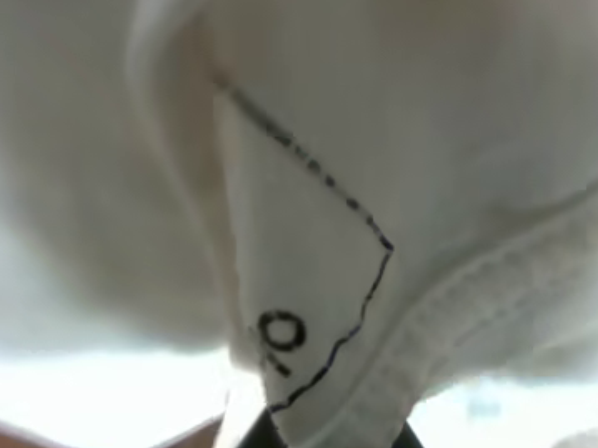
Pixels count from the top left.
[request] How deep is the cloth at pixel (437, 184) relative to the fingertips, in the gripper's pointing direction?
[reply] The cloth at pixel (437, 184) is 3.9 centimetres ahead.
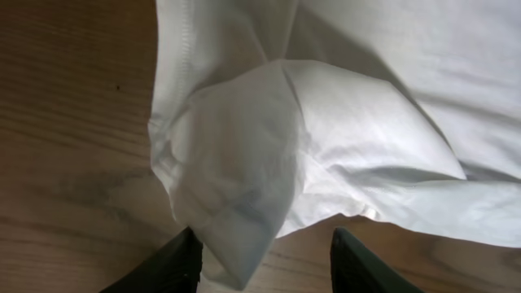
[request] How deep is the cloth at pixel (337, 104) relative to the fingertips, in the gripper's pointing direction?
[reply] The cloth at pixel (337, 104) is 11.9 centimetres ahead.
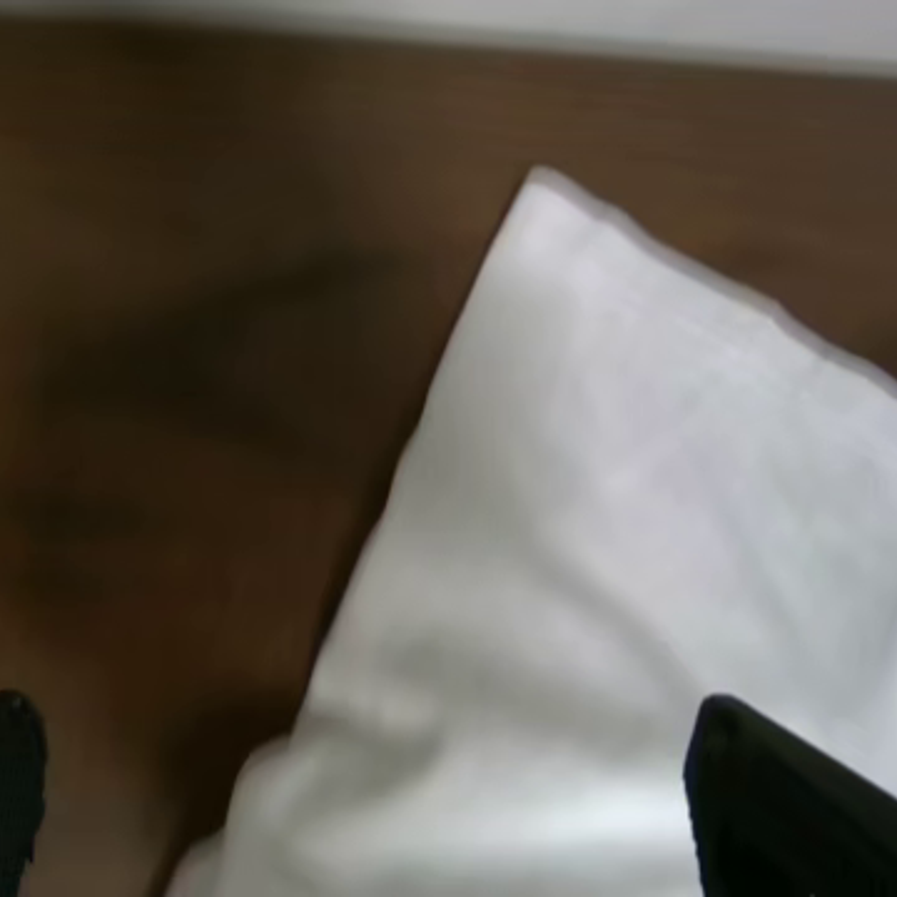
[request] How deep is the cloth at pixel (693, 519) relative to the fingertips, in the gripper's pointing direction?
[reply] The cloth at pixel (693, 519) is 11.5 centimetres ahead.
